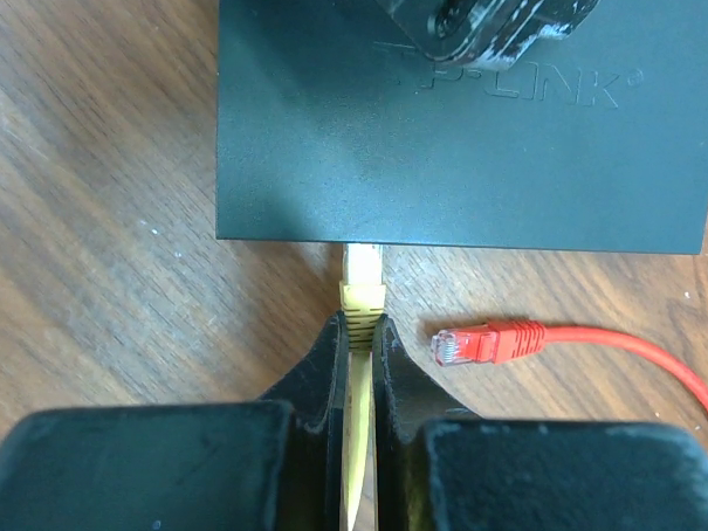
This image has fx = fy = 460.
In the actual world, point 49,125 is how far from point 665,40 in cm? Digits only.
18.0
Which one is closer to the lens, point 527,303 or point 665,40, in this image?
point 665,40
Point 315,73 and point 22,133: which is further from the camera?
point 22,133
camera to point 83,6 distance pls
(in cm) Digits only.
13.2
Does point 96,55 lie beyond 20 centimetres of the camera? Return a boolean.
false
How far apart, point to point, are point 83,6 and point 22,133 in cm? Digits only.
4.0
